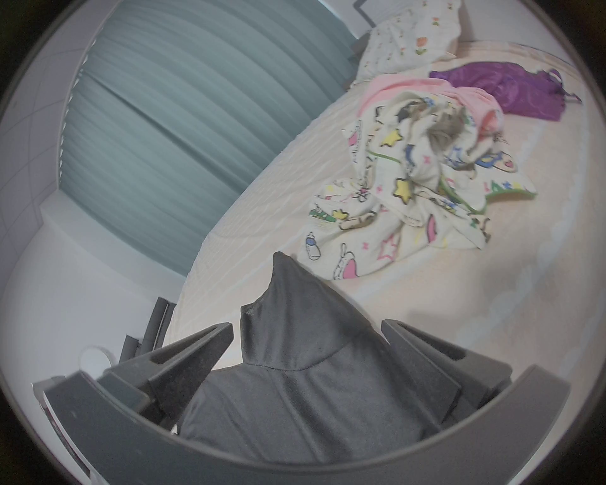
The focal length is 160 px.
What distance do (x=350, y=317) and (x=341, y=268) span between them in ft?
0.171

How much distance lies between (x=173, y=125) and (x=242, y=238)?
1.349 m

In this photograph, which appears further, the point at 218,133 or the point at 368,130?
the point at 218,133

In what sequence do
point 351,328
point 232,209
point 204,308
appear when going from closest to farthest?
point 351,328, point 204,308, point 232,209

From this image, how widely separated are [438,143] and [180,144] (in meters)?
1.671

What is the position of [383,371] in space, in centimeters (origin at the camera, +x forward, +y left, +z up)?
(9.3, -5.9, -9.4)

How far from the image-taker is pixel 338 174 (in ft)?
0.982

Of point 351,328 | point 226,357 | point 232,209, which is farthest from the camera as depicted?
point 232,209

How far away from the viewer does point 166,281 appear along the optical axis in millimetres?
1901

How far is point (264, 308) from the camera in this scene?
22.7cm

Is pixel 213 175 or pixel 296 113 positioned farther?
pixel 213 175

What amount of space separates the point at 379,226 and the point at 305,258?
101 millimetres

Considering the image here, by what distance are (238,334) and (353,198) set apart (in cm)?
28.2

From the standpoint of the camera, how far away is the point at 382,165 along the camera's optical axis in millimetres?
131

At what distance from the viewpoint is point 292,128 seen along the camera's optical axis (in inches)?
45.05

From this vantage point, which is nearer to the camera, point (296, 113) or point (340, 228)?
point (340, 228)

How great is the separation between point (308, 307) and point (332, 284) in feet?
0.123

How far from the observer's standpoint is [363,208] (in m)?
0.159

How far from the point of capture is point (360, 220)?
153mm

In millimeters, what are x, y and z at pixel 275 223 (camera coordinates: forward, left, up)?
(384, 65, 45)

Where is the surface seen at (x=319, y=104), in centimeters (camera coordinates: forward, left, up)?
(104.5, -13.5, 107.6)

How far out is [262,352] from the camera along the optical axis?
7.42 inches

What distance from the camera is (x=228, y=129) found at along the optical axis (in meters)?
1.075
